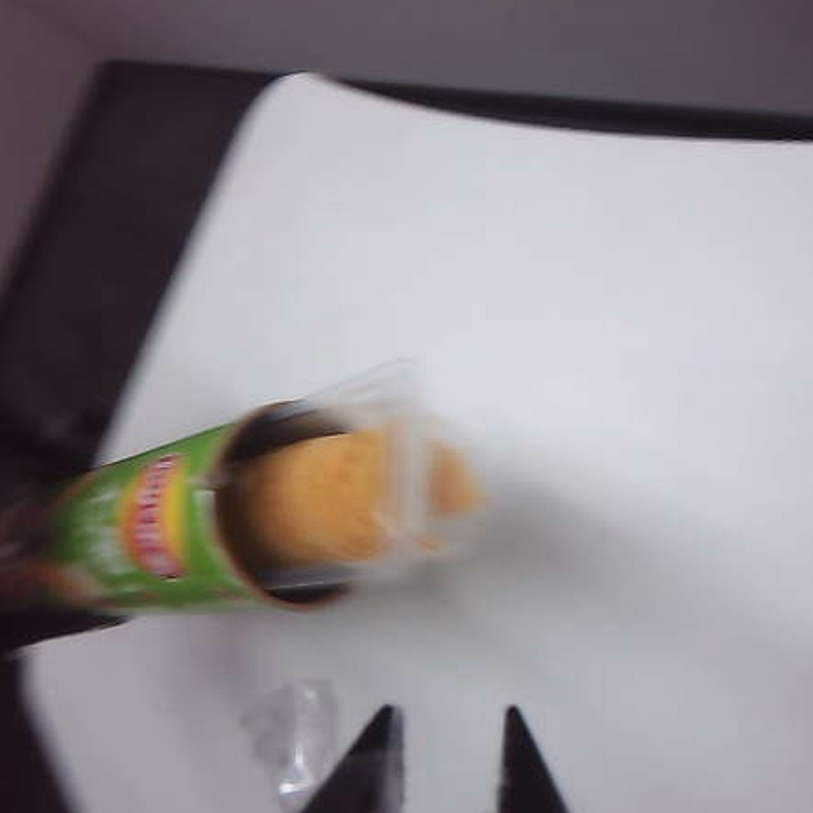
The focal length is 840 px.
Input: What's the sideways correction so the jaws line up with the chips at (333,494), in centimeters?
Output: left: 5.0 cm
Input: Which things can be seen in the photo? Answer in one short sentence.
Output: There is a green tube, yellow-orange chips in a clear tray, a crumpled piece of clear plastic, a white surface and two dark gripper tips.
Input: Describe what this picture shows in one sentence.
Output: A blurry view from above a white surface shows an open green tube tipped on its side with yellow-orange chips in a clear tray sliding out, while the dark tips of a gripper show at the bottom edge.
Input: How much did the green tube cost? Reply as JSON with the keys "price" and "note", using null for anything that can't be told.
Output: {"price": null, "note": "The price can't be told from the photo."}
